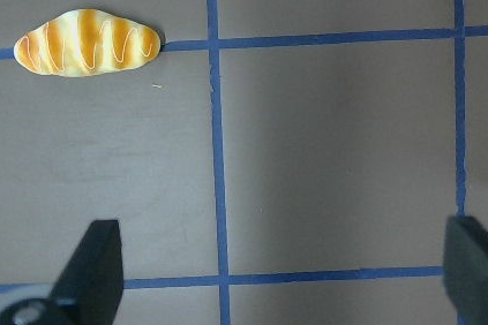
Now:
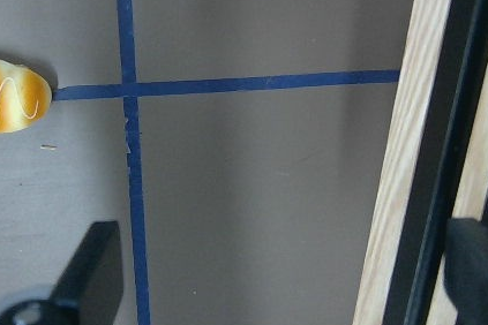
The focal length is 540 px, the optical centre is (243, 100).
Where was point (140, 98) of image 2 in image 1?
[220, 50]
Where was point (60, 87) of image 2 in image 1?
[166, 41]
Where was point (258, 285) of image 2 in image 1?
[313, 208]
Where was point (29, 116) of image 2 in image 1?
[145, 54]
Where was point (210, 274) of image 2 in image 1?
[273, 196]
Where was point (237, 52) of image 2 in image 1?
[290, 16]
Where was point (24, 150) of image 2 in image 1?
[141, 87]
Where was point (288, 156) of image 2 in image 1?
[333, 98]
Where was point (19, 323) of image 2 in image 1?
on the gripper
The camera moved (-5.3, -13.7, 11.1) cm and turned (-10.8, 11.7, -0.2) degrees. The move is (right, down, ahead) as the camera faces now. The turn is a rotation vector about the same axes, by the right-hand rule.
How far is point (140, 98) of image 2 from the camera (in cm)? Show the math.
Match in image 1: (220, 50)
Lens distortion: small
With the camera's turn undone = (220, 50) rotated by (10.8, -11.7, 0.2) degrees = (104, -60)
Shift in y = -60 − 98 = -158 px
Pixels from centre = -60 − 100 = -160 px
Depth = (focal length × move down − pixels from centre × move ahead) / shift = (540 × (-13.7) − (-160) × 11.1) / (-158) = (-7398 − (-1776)) / (-158) = -5622 / (-158) = 35.6 cm
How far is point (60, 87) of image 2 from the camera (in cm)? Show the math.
Match in image 1: (166, 41)
Lens distortion: small
With the camera's turn undone = (166, 41) rotated by (10.8, -11.7, 0.2) degrees = (43, -73)
Shift in y = -73 − 87 = -160 px
Pixels from centre = -73 − 100 = -173 px
Depth = (focal length × move down − pixels from centre × move ahead) / shift = (540 × (-13.7) − (-173) × 11.1) / (-160) = (-7398 − (-1920.3)) / (-160) = -5477.7 / (-160) = 34.2 cm
